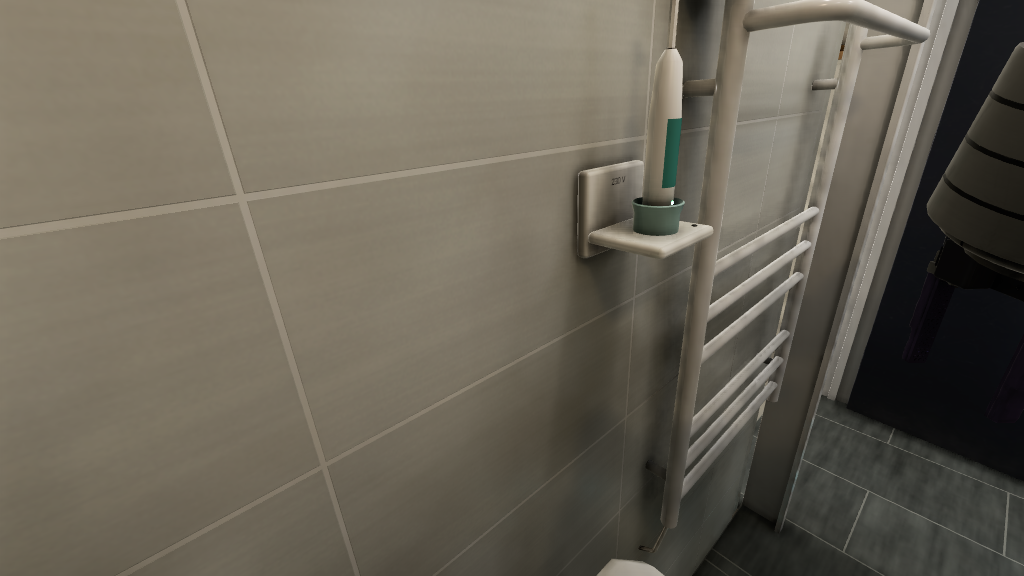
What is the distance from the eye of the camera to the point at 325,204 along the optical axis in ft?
0.866

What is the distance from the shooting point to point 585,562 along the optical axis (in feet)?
2.206

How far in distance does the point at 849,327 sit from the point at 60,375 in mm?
2177

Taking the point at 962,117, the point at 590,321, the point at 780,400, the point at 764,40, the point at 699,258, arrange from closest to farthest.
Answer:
the point at 590,321 → the point at 699,258 → the point at 764,40 → the point at 780,400 → the point at 962,117

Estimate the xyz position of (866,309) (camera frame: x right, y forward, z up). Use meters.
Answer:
(1.393, 1.638, -0.084)

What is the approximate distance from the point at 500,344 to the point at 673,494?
500 millimetres

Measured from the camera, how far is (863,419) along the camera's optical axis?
1.701 metres

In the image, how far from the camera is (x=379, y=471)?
34.8cm

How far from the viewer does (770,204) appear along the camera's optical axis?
80.4 cm

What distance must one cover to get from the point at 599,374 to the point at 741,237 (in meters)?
0.415

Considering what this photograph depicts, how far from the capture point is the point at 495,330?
15.56 inches

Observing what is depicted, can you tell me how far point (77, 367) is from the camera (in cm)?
20.7

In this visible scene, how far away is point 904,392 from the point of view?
5.187 ft

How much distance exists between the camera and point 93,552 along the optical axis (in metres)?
0.231

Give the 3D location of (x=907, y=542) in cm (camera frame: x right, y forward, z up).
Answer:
(116.9, 123.3, -75.2)

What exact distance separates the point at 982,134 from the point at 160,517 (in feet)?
1.344

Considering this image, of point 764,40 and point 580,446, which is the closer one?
point 580,446

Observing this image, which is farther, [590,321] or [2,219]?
[590,321]

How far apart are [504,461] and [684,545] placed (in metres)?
0.860

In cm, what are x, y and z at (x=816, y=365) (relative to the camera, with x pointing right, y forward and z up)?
(79.0, 108.1, -20.1)

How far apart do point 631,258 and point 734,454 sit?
0.909m

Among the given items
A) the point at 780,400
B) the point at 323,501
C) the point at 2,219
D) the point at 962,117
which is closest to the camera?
the point at 2,219

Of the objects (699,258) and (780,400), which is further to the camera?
(780,400)
